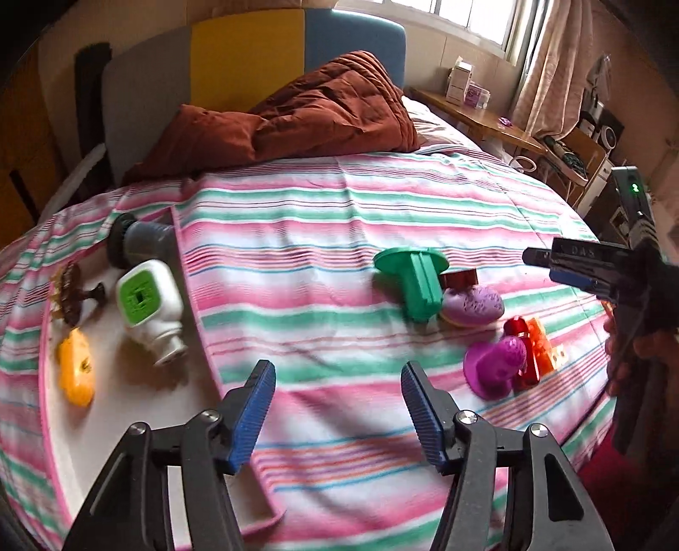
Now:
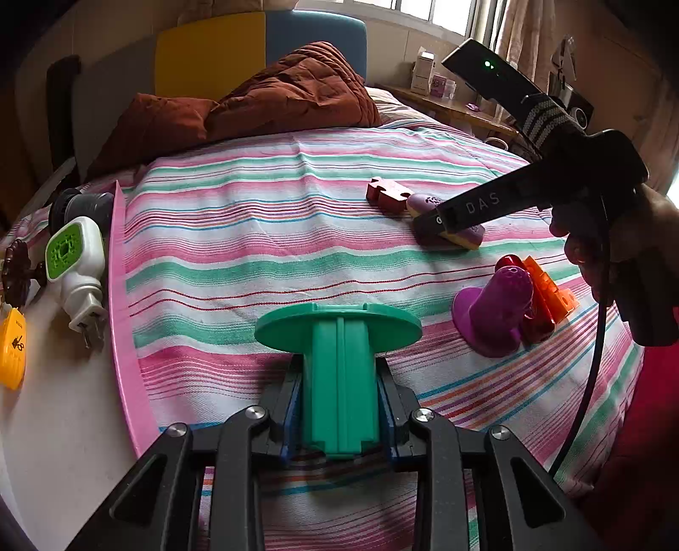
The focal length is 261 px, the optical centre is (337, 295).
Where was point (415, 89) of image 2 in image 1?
[450, 98]
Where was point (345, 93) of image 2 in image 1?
[388, 117]
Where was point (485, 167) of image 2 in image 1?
[512, 204]
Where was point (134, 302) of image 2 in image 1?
[215, 342]
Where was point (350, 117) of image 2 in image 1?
[391, 142]
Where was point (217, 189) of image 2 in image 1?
[273, 225]
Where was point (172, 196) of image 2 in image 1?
[229, 228]
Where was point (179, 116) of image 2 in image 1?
[227, 133]
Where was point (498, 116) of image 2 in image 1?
[529, 130]
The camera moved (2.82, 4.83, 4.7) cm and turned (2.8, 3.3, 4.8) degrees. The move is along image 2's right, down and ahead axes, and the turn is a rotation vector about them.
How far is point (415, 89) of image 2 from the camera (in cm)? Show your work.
Match in image 1: (450, 98)
Lens distortion: too large to triangulate
Estimated depth: about 83.2 cm
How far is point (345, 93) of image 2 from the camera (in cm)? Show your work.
Match in image 1: (388, 117)
Lens distortion: too large to triangulate
Estimated depth: about 36.1 cm
